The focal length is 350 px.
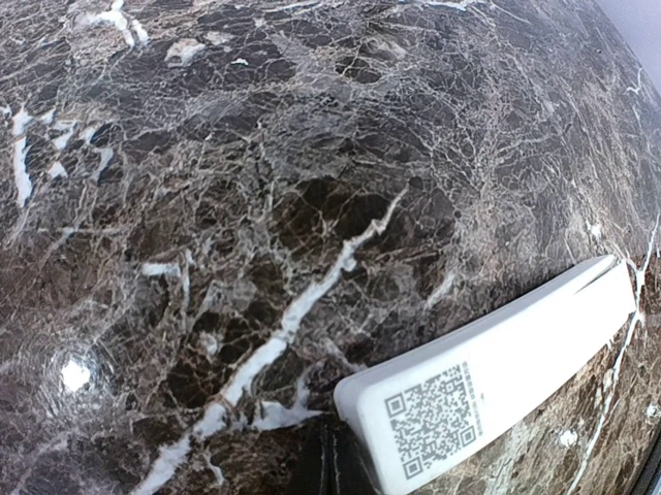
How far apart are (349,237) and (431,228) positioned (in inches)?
1.29

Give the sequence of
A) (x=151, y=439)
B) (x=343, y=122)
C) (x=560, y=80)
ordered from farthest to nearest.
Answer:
(x=560, y=80)
(x=343, y=122)
(x=151, y=439)

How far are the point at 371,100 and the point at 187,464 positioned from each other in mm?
141

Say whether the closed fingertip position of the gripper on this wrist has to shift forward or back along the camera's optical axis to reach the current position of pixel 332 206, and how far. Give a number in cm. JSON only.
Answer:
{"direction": "forward", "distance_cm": 2.2}

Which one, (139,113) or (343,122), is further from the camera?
(343,122)

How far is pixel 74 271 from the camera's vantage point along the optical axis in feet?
0.282

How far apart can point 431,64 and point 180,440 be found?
0.181m

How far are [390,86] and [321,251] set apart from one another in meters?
0.079

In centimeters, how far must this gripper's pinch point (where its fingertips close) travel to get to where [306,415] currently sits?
1.0

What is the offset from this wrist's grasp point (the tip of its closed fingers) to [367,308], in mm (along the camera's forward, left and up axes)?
(18, -12, 35)

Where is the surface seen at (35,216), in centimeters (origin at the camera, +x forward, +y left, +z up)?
(8.5, 8.9, 1.0)

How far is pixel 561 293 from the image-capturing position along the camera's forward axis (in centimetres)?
11.0

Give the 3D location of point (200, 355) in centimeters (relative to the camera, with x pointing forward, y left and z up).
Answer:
(9.2, 3.4, -3.0)

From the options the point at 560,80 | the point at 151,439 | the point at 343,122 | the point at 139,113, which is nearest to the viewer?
the point at 151,439

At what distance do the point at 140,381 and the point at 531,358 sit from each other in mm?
120

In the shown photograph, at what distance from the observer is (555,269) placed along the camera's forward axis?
0.466ft

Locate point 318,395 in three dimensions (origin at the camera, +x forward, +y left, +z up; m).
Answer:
(0.099, 0.001, -0.043)

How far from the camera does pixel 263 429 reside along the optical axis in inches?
3.63

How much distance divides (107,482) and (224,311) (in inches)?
2.55

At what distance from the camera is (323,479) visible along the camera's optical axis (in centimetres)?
6.5

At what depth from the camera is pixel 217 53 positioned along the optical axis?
0.116 metres

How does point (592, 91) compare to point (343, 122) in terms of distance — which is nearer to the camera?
point (343, 122)

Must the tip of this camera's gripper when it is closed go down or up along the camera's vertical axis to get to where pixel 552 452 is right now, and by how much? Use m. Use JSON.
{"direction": "down", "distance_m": 0.039}

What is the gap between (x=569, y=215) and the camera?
155mm

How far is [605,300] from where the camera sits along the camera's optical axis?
11.8cm

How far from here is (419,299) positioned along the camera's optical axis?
0.382ft

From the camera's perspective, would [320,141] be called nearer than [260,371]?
No
